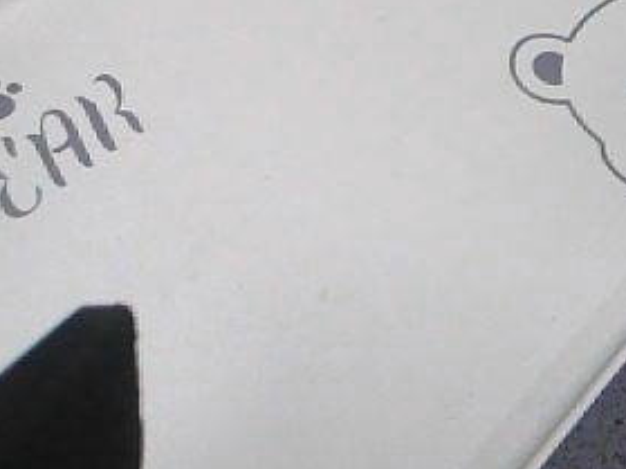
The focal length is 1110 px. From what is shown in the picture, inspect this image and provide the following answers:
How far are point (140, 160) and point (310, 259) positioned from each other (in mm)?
72

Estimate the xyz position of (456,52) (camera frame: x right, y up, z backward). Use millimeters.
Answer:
(57, 72, -434)

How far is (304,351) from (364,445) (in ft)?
0.12

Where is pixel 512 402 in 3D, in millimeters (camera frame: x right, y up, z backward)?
(64, -54, -364)

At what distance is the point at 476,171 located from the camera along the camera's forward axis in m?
0.41

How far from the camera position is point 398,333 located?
374 millimetres

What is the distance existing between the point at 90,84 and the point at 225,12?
6.0 centimetres

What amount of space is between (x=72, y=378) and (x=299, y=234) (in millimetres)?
288

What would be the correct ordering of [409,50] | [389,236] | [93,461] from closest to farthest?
[93,461] → [389,236] → [409,50]

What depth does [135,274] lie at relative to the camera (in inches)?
15.07

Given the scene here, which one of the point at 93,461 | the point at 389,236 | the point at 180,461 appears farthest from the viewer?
the point at 389,236

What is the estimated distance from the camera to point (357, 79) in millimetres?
426

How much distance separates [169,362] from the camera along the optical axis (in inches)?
14.49

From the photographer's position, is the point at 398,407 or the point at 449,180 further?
the point at 449,180

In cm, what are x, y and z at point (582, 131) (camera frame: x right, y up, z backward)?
(10.3, 3.9, -41.7)

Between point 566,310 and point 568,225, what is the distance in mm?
34

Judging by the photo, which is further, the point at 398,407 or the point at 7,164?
the point at 7,164

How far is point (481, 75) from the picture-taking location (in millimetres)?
429

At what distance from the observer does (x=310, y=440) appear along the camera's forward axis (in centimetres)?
35.7

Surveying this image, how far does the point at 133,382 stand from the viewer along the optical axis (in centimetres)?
12.4

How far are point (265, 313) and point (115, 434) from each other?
0.26 m

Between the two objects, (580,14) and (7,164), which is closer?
(7,164)

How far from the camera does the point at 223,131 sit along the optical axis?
16.20 inches
